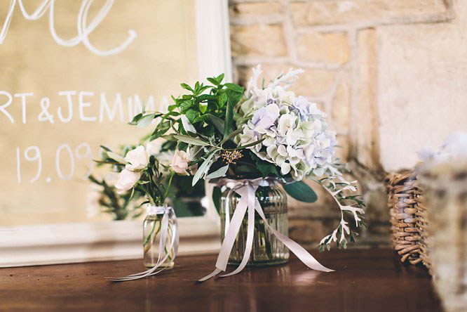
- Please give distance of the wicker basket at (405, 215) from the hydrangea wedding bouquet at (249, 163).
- 24.8 centimeters
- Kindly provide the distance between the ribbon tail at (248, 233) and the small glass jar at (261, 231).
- 4.5 centimeters
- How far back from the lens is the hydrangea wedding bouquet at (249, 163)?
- 104.5 centimeters
